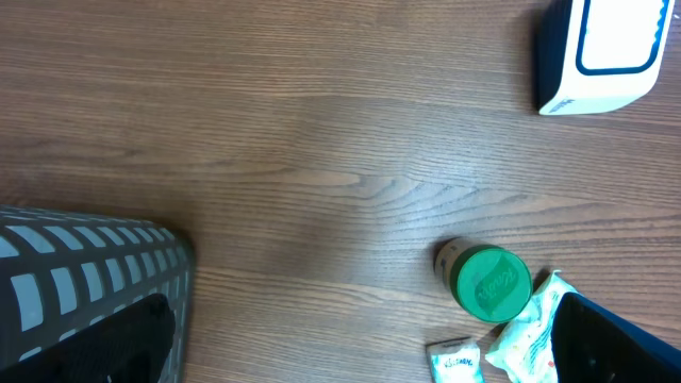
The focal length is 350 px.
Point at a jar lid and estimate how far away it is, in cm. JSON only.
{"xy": [493, 293], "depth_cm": 29.7}
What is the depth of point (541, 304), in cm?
8.9
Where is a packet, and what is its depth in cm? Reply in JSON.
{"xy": [452, 354], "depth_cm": 35.3}
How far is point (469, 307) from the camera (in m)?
0.298
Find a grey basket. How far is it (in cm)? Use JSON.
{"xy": [86, 262], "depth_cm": 20.1}
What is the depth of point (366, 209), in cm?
38.6
